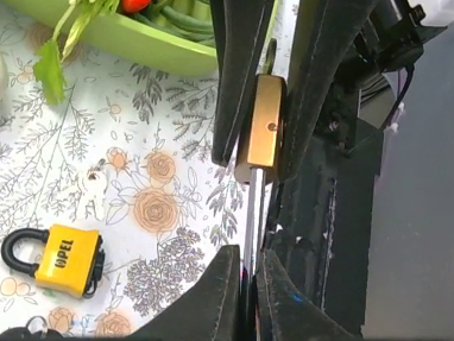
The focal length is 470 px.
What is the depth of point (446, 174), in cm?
62.6
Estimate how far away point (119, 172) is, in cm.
39.7
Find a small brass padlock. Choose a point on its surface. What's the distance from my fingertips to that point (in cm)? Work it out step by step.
Where the fingertips would meet: pixel (247, 256), depth ~ 14.9 cm
Small brass padlock: pixel (69, 267), depth ~ 32.8 cm
Ahead = object depth - fingertip depth = 32.8 - 14.9 = 17.9 cm
Right of the fingertips ~ -12.8 cm
Down from the fingertips ~ 3.0 cm
Distance = sqrt(ahead**2 + right**2 + down**2) = sqrt(17.9**2 + (-12.8)**2 + 3.0**2) = 22.2 cm
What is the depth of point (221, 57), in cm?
14.4
